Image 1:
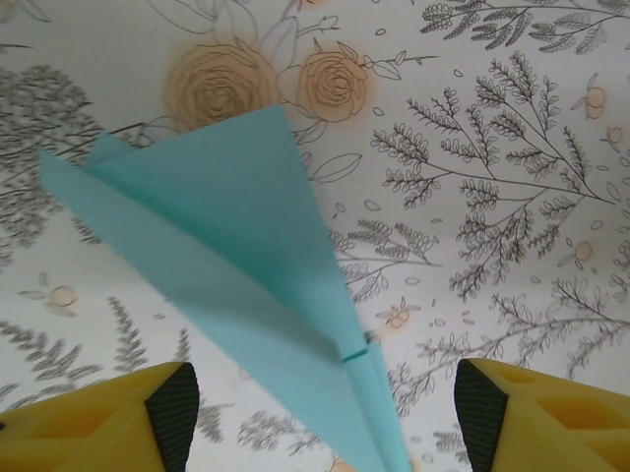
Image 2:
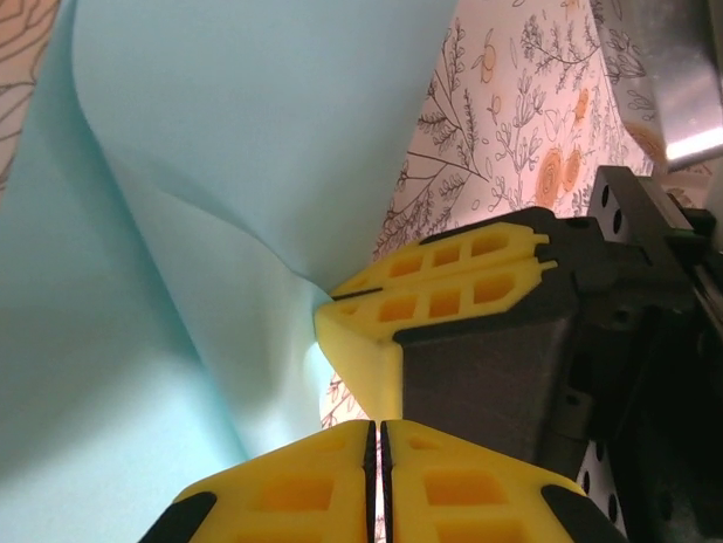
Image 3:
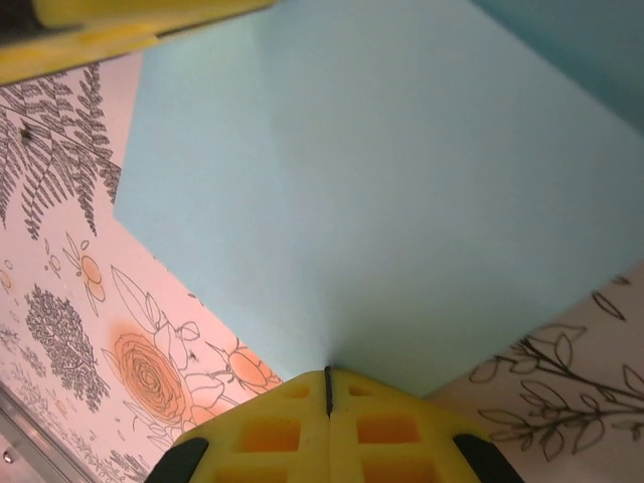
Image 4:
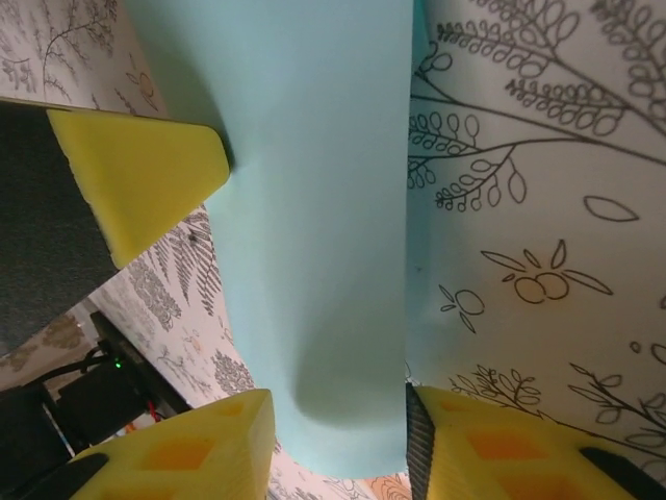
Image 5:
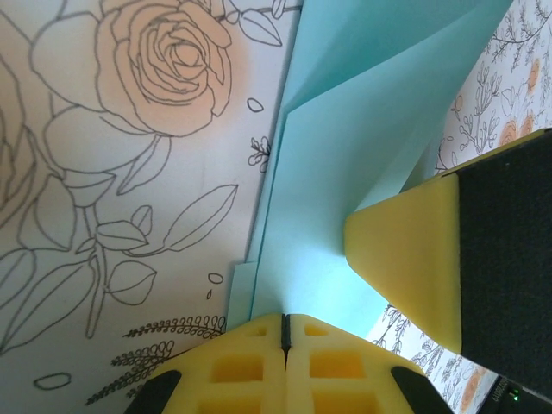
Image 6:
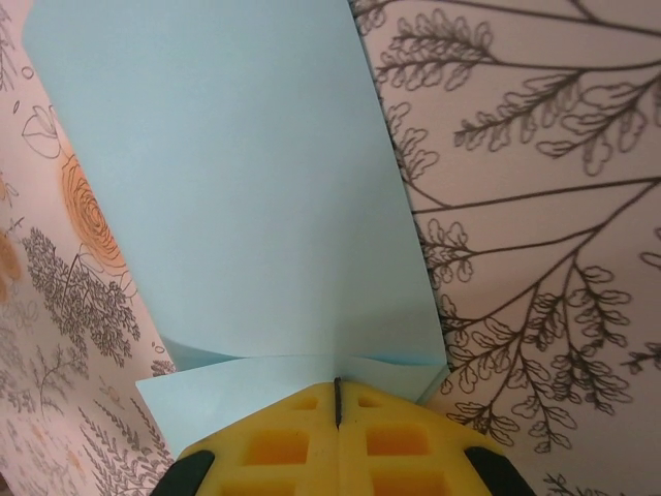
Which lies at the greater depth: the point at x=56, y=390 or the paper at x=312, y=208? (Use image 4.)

the point at x=56, y=390

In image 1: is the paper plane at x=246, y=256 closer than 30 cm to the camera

yep

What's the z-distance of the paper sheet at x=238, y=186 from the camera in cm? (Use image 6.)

9.0 cm

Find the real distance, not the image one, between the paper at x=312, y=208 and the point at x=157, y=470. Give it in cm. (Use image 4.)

5.7 cm

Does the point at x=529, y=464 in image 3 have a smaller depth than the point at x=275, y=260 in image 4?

yep

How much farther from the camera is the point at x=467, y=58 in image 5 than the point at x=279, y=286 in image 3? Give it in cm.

4.5 cm

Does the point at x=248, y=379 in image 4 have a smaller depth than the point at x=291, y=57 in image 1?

nope

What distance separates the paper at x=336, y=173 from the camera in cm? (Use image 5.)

9.7 cm

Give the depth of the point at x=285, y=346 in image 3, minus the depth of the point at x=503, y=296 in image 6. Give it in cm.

3.3 cm

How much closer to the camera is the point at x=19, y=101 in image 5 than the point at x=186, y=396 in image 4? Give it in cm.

26.5 cm

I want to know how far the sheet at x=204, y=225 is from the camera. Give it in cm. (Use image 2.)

9.9 cm

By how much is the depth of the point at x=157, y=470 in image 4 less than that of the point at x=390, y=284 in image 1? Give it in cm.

10.2 cm

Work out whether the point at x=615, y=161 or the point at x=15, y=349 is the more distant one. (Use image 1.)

the point at x=615, y=161

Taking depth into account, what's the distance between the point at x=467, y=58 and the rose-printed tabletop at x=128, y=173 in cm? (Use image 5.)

14.1 cm

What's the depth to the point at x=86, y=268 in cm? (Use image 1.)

13.6 cm

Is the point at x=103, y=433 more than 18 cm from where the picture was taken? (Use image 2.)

nope

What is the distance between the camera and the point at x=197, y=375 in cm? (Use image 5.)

6.2 cm

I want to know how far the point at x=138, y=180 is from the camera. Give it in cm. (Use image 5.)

6.2 cm

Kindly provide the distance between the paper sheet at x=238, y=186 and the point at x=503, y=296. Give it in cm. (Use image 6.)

5.9 cm

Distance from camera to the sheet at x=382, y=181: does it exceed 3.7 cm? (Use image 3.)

yep

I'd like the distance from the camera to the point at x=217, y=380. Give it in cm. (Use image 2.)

11.2 cm

